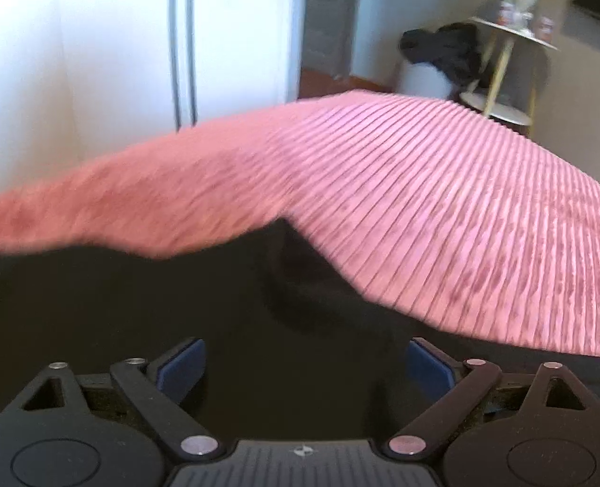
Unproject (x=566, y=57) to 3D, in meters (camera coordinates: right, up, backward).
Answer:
(1.383, 0.985, -1.231)

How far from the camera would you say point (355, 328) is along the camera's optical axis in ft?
0.608

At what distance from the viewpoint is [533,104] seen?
145.0 centimetres

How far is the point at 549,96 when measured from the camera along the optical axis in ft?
4.641

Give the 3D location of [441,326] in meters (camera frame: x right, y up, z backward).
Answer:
(0.100, -0.058, -0.229)

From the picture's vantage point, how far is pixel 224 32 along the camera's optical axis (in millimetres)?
1068

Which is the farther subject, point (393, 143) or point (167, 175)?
point (393, 143)

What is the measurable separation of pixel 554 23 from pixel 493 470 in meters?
2.101

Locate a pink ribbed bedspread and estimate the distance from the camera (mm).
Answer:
[465, 204], 352 mm

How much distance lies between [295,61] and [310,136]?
1.097 meters

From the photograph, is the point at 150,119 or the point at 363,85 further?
the point at 363,85

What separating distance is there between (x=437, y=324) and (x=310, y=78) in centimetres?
272.5

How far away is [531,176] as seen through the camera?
1.373ft

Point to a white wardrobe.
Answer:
(63, 57)

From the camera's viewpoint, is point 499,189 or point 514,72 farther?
point 514,72

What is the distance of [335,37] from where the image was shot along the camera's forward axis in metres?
2.393

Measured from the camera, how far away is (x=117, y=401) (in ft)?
0.258

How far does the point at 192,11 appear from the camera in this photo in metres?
0.942

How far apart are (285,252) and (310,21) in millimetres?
2924
